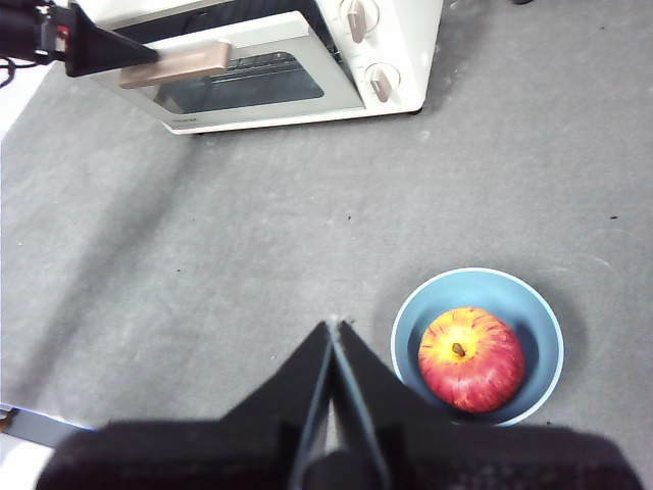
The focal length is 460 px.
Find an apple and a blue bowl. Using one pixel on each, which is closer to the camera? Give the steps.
Apple: pixel (470, 356), depth ~ 32.2 cm
Blue bowl: pixel (495, 291), depth ~ 36.9 cm
Compare the depths: 32.2 < 36.9
Answer: apple
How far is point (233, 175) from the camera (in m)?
0.598
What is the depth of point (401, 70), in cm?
46.3
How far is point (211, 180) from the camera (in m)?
0.608
